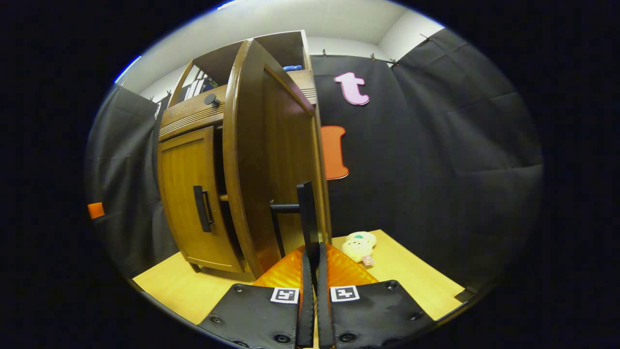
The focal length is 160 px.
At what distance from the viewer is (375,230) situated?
85.9 centimetres

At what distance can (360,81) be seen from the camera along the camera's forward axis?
802 mm

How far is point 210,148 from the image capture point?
0.351m

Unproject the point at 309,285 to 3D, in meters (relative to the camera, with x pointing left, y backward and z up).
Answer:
(0.001, -0.069, -0.070)

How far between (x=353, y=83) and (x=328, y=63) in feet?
0.885

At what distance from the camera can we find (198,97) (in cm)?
34.0

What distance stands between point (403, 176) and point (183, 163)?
3.441 feet

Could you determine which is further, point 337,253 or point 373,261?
point 373,261

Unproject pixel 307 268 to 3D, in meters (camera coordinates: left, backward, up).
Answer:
(0.002, -0.090, -0.070)

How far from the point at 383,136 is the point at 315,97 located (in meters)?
0.625

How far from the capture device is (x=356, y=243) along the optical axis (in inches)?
22.84

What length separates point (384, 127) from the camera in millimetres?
815

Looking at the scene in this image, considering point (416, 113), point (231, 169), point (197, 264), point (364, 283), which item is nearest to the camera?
point (364, 283)

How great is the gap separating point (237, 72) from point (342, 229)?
0.929 meters

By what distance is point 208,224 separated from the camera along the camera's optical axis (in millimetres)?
329

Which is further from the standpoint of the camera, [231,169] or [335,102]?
[335,102]

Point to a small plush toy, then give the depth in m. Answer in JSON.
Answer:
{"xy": [358, 244], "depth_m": 0.574}

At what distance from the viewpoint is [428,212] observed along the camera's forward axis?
723 millimetres
